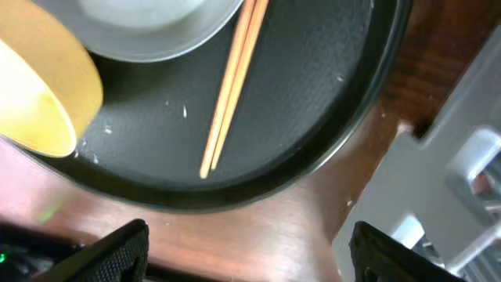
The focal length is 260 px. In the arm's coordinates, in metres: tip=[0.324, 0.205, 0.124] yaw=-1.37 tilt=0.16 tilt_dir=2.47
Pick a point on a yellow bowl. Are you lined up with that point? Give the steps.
Yellow bowl: pixel (51, 87)
Where the gripper would land: (268, 103)
Gap right in the picture ≈ -0.127 m
Gap up in the picture ≈ 0.030 m
Picture right, in the arm's axes = (cos(yaw), sin(yaw)) = (cos(-1.37), sin(-1.37)) = (0.199, -0.980)
Picture up, in the arm's axes = (-sin(yaw), cos(yaw)) = (0.980, 0.199)
Move = gap right × picture right + gap up × picture up = -0.127 × (0.199, -0.980) + 0.030 × (0.980, 0.199) = (0.004, 0.130) m
New position = tip + move = (0.324, 0.205) + (0.004, 0.130) = (0.328, 0.335) m
Distance to move = √(0.004² + 0.130²) = 0.130 m
Lined up (within 0.02 m)? 0.130 ≥ 0.02, so no
